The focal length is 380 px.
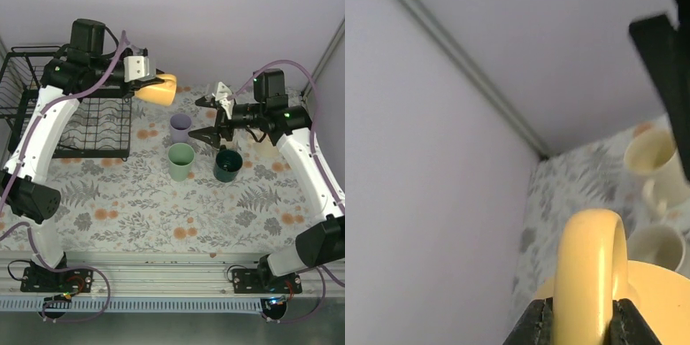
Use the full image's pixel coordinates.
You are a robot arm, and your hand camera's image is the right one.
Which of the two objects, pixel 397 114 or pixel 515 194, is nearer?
pixel 397 114

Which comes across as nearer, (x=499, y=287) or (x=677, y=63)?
(x=677, y=63)

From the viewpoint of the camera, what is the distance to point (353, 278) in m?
0.47

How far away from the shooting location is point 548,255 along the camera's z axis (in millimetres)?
688

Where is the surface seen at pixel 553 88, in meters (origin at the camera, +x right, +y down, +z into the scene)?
(0.076, -0.173, 0.791)

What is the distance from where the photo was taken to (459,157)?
69.0 cm

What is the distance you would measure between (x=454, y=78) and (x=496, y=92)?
0.329 feet

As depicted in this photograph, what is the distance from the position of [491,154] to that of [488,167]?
3.1 centimetres

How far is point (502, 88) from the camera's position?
81.0 cm

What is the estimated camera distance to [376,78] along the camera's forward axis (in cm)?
59.8

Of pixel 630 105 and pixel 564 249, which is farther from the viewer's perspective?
pixel 630 105

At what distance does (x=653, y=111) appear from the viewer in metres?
0.79

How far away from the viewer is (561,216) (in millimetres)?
726

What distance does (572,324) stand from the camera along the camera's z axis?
0.07 m

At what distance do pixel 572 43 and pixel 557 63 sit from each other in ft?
0.17

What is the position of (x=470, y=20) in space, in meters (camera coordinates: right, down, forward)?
(-0.080, -0.273, 0.716)

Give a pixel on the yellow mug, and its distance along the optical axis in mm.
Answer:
(679, 323), 109 mm

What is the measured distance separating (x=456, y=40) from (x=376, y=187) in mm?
350
